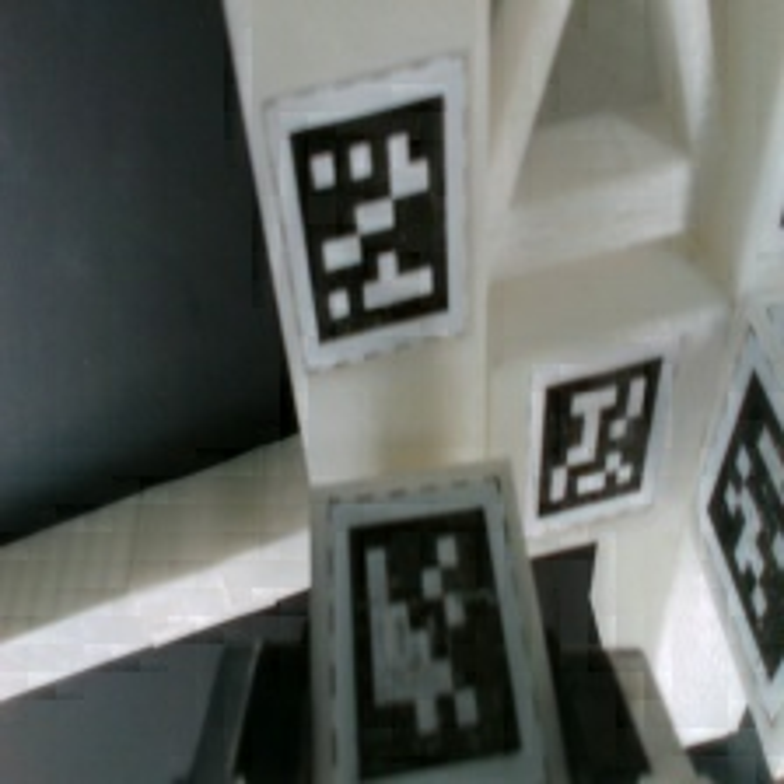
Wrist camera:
The square tag at (369, 176) has a depth from the camera of 0.076 m.
The width across the square tag at (369, 176) works out to 0.026 m.
